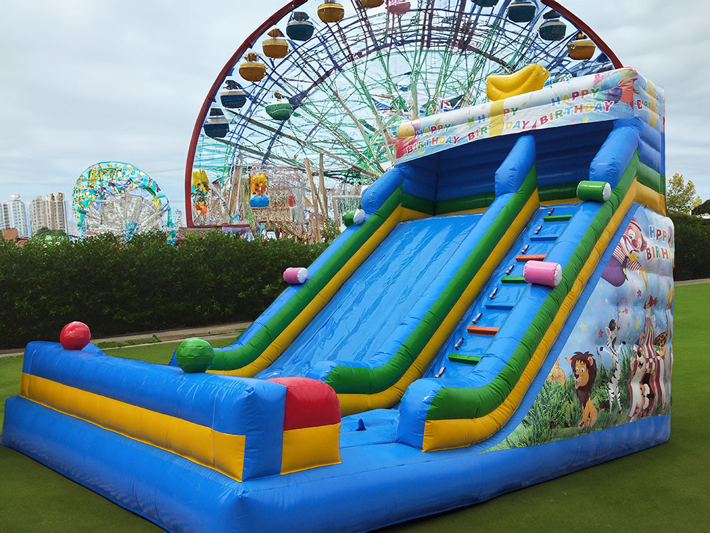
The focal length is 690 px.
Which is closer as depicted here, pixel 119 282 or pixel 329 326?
pixel 329 326

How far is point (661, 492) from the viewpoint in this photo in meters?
3.57

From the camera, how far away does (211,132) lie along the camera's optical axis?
20094mm

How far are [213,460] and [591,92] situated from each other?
3524 mm

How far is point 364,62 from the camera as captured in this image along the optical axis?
1958 centimetres

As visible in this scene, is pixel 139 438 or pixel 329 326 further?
pixel 329 326

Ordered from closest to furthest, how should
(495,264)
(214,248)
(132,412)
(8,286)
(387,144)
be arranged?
(132,412)
(495,264)
(8,286)
(214,248)
(387,144)

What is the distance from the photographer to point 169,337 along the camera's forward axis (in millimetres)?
9516

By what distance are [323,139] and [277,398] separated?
20.8 metres

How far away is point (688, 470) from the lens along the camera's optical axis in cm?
393

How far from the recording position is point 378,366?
13.7 feet

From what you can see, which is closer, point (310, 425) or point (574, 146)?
point (310, 425)

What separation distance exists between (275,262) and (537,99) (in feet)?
22.0

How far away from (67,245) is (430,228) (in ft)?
18.8

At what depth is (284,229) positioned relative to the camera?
17438 millimetres

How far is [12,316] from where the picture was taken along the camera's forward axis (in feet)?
29.2

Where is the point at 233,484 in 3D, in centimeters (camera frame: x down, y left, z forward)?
(84, 47, 266)

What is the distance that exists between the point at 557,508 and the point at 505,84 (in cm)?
350

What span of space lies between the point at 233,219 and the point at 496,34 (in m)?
9.07

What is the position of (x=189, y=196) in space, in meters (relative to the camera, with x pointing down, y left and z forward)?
(-2.20, 5.17, 21.56)

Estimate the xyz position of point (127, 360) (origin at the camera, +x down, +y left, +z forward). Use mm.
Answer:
(515, 1245, 3768)

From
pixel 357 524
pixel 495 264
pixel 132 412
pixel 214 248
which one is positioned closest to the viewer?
pixel 357 524

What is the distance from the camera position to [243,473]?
2680 mm
